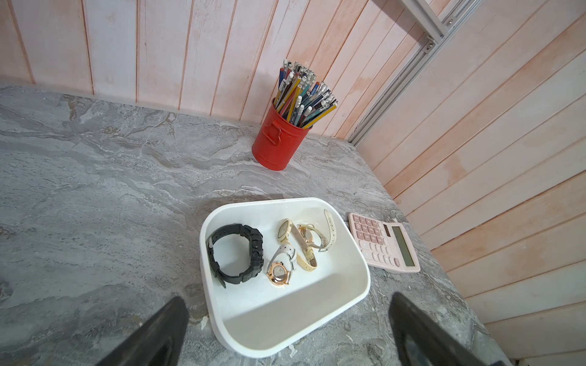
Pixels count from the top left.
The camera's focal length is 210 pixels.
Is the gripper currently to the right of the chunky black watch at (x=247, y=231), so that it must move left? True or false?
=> True
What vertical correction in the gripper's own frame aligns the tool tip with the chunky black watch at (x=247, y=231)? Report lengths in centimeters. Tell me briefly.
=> Shift 9.7 centimeters down.
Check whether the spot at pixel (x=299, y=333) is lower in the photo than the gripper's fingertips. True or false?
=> True.
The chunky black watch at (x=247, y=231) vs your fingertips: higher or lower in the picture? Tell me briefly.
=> In the picture, the chunky black watch at (x=247, y=231) appears higher than the fingertips.
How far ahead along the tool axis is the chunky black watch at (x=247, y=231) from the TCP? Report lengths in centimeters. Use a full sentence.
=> The along-axis distance from the fingertips to the chunky black watch at (x=247, y=231) works out to 17.1 centimeters.
